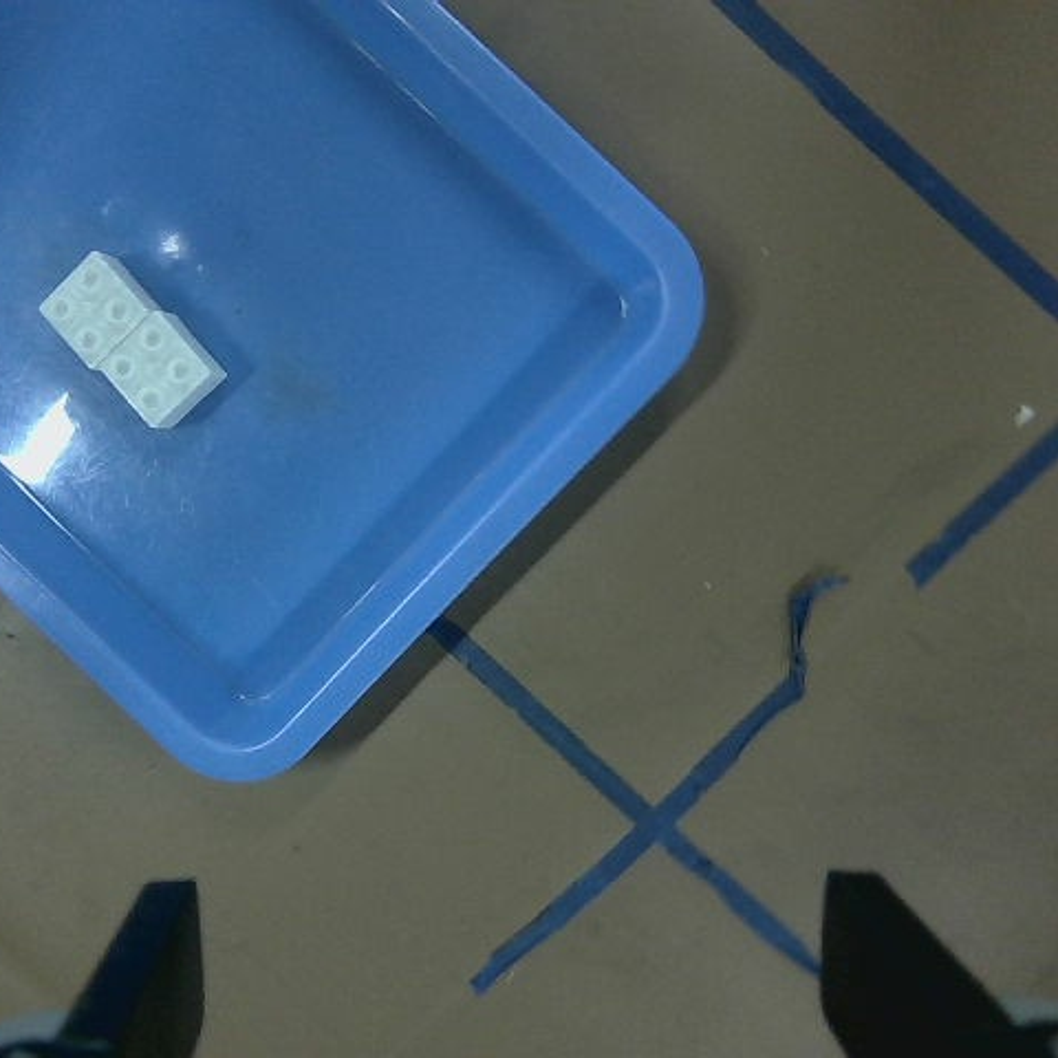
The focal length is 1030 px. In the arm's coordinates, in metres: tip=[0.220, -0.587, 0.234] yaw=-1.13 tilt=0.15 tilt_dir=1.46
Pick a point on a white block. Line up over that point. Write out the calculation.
White block: at (157, 369)
Where the gripper would land: (540, 654)
Error right in the image ≈ -0.140 m
Error up in the image ≈ 0.113 m
Image right, in the arm's axes = (cos(yaw), sin(yaw)) = (cos(-1.13), sin(-1.13)) = (0.427, -0.904)
Image up, in the arm's axes = (-sin(yaw), cos(yaw)) = (0.904, 0.427)
Move = error right × image right + error up × image up = -0.140 × (0.427, -0.904) + 0.113 × (0.904, 0.427) = (0.042, 0.175) m
Goal = tip + move = (0.220, -0.587) + (0.042, 0.175) = (0.262, -0.412) m
Length of the move = √(0.042² + 0.175²) = 0.180 m
Lined up before moving (within 0.02 m)? 0.180 ≥ 0.02, so no
